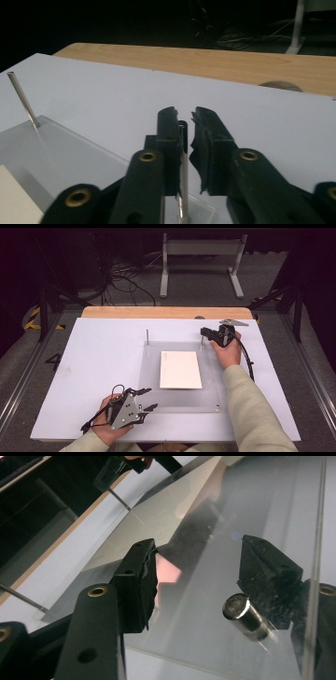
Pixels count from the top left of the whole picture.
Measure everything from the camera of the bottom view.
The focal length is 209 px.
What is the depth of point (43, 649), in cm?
6.5
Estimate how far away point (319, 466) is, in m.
0.239
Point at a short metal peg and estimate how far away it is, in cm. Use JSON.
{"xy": [247, 617], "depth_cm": 8.4}
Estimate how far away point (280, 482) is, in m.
0.252
